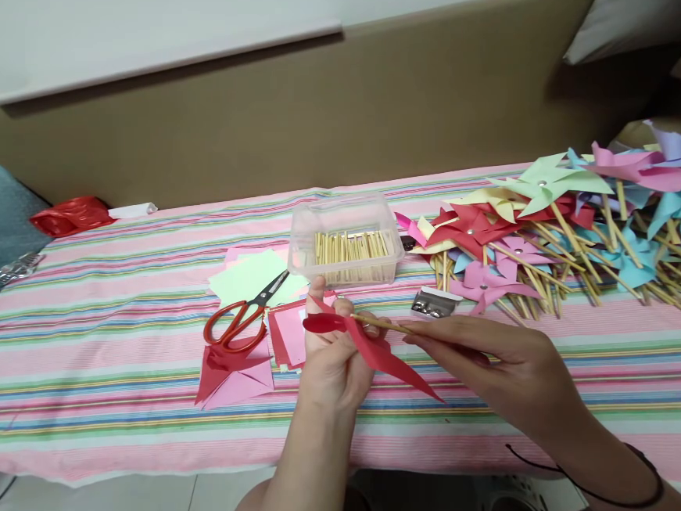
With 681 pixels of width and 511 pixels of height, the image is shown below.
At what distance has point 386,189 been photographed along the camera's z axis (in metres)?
0.632

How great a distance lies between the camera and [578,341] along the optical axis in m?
0.328

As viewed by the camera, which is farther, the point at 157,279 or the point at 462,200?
the point at 157,279

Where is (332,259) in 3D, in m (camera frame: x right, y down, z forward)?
(-0.016, 0.009, 0.456)

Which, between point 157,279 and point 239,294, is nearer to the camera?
point 239,294

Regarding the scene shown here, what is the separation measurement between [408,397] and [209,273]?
42.2 centimetres

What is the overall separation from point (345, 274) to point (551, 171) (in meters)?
0.332

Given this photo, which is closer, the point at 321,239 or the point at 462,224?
the point at 462,224

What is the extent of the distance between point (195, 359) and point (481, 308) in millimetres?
429

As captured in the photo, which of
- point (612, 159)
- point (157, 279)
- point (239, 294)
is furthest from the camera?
point (157, 279)

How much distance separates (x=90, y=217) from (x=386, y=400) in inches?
36.92

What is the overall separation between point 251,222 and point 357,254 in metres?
0.306

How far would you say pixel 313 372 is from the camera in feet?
0.634

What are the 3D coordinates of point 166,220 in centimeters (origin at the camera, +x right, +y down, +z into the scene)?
(-47.9, -13.0, 66.9)

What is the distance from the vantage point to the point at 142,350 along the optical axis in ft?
1.239

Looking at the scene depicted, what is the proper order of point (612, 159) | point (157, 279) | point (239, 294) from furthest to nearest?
point (157, 279) → point (239, 294) → point (612, 159)

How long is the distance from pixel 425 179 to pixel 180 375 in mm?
717

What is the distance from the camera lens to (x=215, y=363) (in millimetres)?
304

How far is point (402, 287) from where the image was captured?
423mm

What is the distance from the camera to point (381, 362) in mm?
138

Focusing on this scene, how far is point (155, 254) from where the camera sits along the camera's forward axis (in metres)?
0.567

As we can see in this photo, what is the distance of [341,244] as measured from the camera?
19.32 inches

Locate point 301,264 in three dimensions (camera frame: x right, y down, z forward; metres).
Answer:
(-0.074, 0.022, 0.461)
